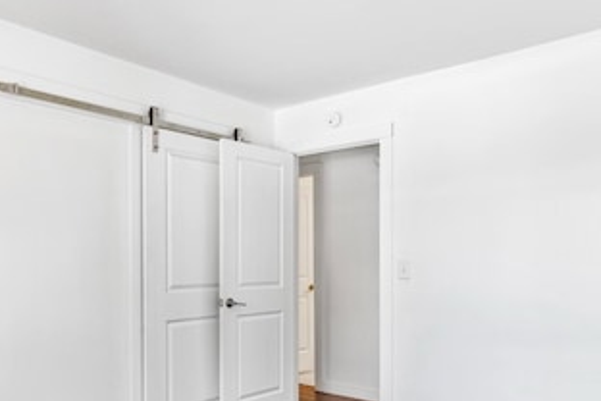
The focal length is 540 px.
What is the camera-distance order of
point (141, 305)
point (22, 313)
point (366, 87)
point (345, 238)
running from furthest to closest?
point (345, 238), point (366, 87), point (141, 305), point (22, 313)

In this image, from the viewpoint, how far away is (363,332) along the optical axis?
4910 millimetres

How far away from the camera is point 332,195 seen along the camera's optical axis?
528cm

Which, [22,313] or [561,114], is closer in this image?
[22,313]

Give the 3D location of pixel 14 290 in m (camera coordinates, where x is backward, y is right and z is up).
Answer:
(-2.58, -1.47, -0.46)

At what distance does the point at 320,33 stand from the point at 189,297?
5.84 ft

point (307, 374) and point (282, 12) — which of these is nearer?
point (282, 12)

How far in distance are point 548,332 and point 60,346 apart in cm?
268

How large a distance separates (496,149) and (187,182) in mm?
1888

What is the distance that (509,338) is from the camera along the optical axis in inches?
127

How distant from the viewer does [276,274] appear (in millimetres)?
4005

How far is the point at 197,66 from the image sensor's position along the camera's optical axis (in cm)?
343

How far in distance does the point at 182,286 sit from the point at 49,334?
37.4 inches

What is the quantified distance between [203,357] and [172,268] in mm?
668

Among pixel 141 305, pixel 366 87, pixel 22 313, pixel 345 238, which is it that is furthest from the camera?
pixel 345 238

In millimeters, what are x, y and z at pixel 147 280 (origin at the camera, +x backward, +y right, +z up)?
(-3220, -957, -498)

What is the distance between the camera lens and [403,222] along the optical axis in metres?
3.69

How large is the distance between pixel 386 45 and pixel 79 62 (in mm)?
1717

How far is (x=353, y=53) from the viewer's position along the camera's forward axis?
3332 millimetres

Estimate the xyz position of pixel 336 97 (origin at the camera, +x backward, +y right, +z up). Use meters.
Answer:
(-4.13, 0.23, 0.72)

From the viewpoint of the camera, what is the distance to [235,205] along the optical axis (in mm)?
3701

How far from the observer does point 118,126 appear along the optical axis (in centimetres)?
321

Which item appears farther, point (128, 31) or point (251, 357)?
point (251, 357)
